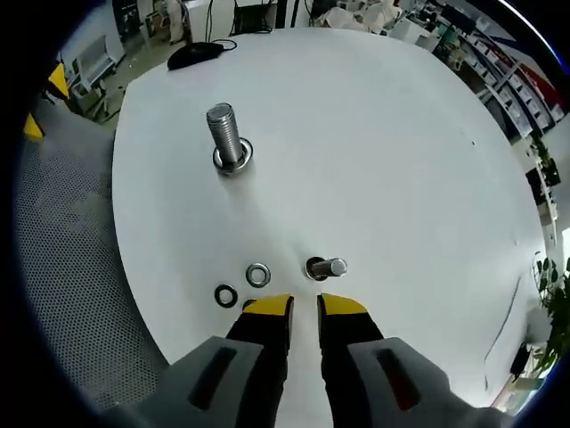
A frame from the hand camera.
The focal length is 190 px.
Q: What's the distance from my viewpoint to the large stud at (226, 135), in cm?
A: 11.7 centimeters.
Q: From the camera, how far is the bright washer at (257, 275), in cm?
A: 13.7 centimeters.
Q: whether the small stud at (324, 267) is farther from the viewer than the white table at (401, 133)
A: No.
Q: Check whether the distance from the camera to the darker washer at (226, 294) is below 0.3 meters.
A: Yes.
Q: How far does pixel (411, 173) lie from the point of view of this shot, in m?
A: 0.187 meters.
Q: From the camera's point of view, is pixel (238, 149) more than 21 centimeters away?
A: No.
